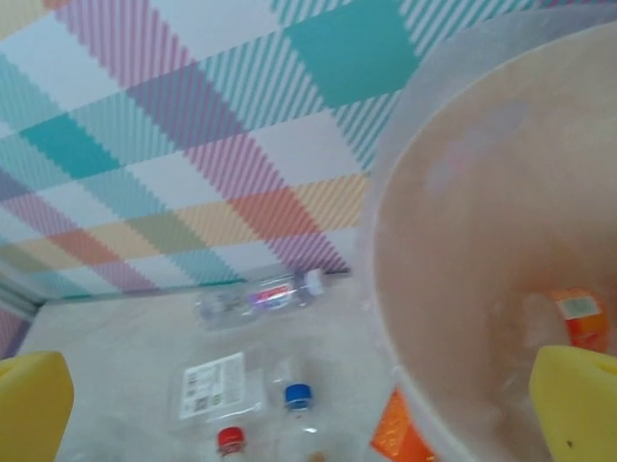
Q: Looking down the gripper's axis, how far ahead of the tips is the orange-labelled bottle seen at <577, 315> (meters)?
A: 0.223 m ahead.
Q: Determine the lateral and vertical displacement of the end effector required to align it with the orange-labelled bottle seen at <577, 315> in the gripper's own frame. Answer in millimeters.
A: Shift 228 mm to the right and 175 mm down.
